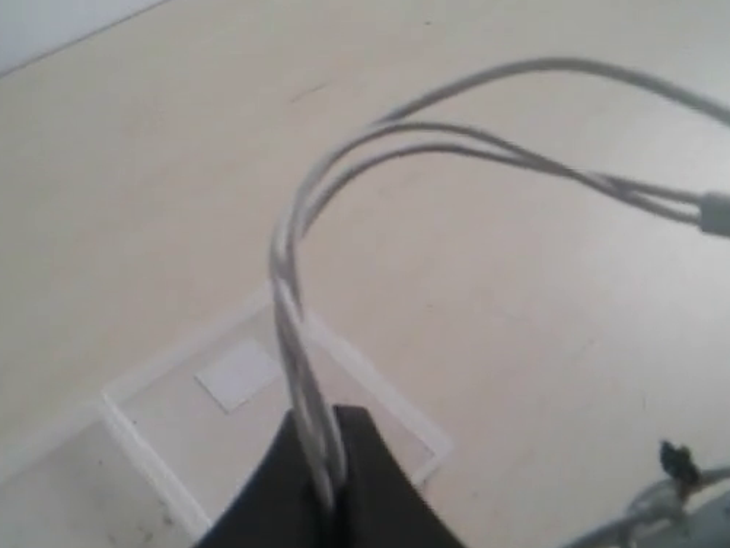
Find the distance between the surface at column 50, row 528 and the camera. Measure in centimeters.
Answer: 26 centimeters
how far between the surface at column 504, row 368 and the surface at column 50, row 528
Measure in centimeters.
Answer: 20 centimeters
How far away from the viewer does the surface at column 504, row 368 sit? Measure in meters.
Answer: 0.32 meters
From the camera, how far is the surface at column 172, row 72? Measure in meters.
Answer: 0.44 meters
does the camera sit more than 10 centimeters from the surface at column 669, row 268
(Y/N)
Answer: Y
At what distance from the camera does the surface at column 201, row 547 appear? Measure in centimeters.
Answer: 8 centimeters
